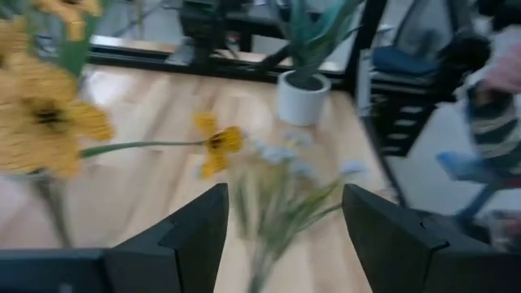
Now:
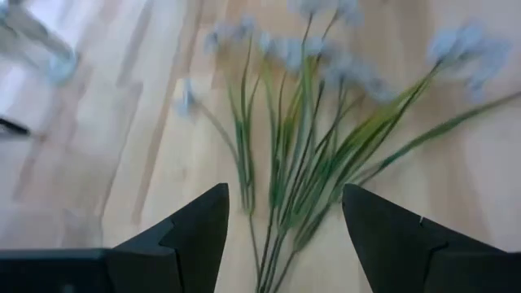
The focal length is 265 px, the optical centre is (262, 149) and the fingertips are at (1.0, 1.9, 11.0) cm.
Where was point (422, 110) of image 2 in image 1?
[337, 194]
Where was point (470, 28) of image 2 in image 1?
[356, 160]
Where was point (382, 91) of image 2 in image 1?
[318, 182]
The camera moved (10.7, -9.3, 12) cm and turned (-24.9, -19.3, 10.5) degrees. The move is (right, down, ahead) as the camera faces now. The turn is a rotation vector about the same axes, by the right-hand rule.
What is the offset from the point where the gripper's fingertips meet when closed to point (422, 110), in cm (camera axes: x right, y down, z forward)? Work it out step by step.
Match in image 1: (337, 194)
Lens distortion: small
Without the rotation = (337, 194) rotated by (24.9, 19.3, -10.5) degrees = (451, 46)
Disparity in y = 46 - 110 = -64 px
Pixels from centre = 46 - 149 = -103 px
Depth = (focal length × move down - pixels from centre × move ahead) / disparity = (265 × (-9.3) - (-103) × 12) / (-64) = (-2464.5 - (-1236)) / (-64) = -1228.5 / (-64) = 19.2 cm
Right of the camera = (x - centre x) × depth / focal length = (422 - 262) × 19.2 / 265 = 11.6 cm
Down from the camera = (y - centre y) × depth / focal length = (110 - 149) × 19.2 / 265 = -2.8 cm
From the fingertips = (right, down, depth) - fingertips = (11.6, -2.8, 19.2) - (1.0, 1.9, 11.0) = (10.6, -4.7, 8.2) cm
Between the fingers? no
